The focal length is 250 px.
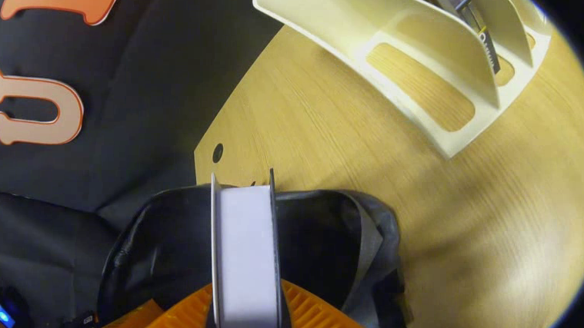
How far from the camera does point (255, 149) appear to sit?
513mm

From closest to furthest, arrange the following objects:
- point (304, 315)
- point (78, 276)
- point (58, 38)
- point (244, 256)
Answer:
point (304, 315) < point (244, 256) < point (58, 38) < point (78, 276)

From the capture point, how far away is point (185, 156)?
2.629ft

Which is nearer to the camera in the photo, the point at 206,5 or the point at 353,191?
the point at 353,191

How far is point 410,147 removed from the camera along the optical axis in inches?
10.45

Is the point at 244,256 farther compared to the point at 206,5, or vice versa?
the point at 206,5

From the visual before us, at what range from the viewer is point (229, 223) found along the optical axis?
0.126 metres

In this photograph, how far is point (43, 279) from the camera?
0.498 m

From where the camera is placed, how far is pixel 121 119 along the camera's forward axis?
549 mm

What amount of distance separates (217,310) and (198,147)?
75.1 cm

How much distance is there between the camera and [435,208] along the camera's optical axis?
225 mm

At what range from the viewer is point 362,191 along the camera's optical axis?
30.2 cm

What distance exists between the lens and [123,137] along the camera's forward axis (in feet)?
1.975

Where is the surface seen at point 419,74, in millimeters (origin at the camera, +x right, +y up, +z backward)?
(168, 128, -265)

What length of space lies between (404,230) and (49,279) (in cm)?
121.7

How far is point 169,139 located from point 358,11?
26.16 inches

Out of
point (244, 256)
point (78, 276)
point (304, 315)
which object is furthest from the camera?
point (78, 276)

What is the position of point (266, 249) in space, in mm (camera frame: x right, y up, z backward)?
(-12, -49, -119)

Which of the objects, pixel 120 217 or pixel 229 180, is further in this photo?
pixel 120 217

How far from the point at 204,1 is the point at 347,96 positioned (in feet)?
1.264

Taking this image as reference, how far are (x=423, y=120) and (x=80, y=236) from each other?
1.169 metres

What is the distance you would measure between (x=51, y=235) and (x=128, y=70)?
2.745 ft

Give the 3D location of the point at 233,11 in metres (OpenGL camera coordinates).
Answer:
(-0.108, 0.401, -0.454)
